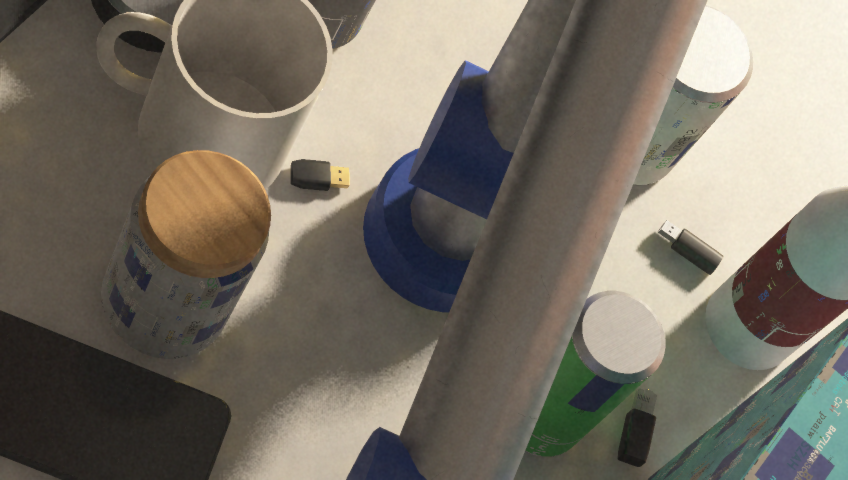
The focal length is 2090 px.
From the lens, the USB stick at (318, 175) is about 124 centimeters away.
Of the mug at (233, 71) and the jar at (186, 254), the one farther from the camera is the mug.
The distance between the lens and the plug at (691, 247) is 129 centimeters.
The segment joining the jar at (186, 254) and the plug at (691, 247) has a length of 37 centimeters.
